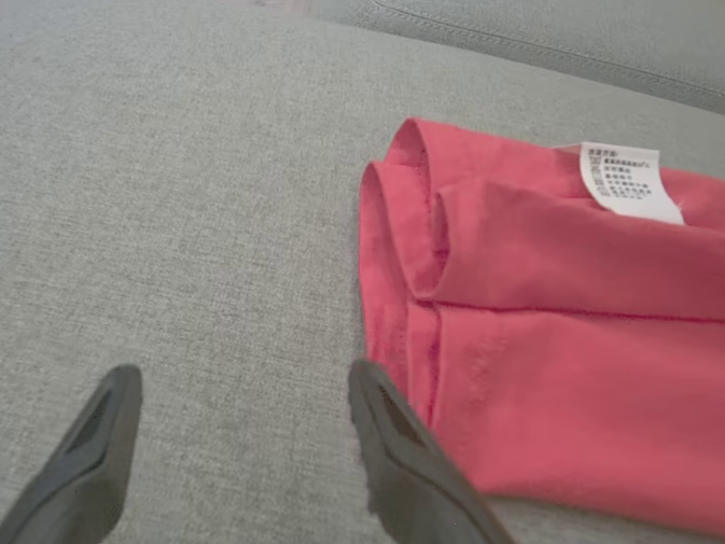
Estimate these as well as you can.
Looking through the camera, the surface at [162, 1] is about 33 cm away.
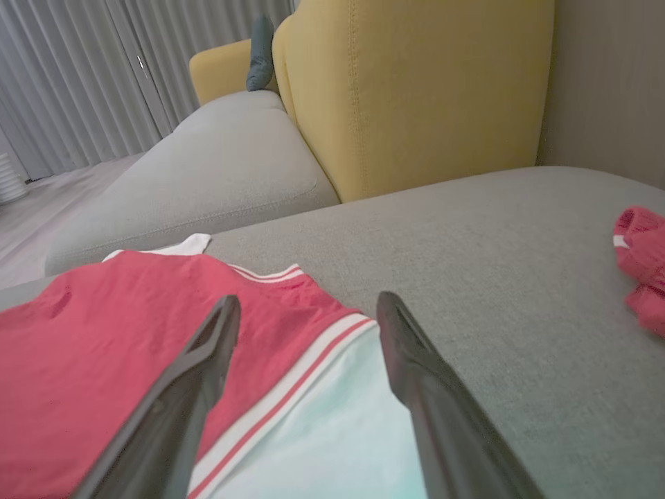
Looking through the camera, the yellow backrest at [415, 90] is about 48 cm away.
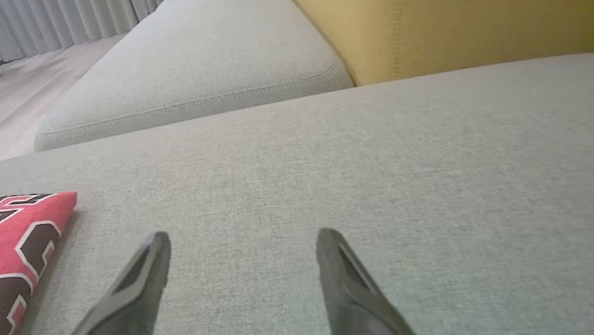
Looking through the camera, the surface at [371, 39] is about 57 cm away.
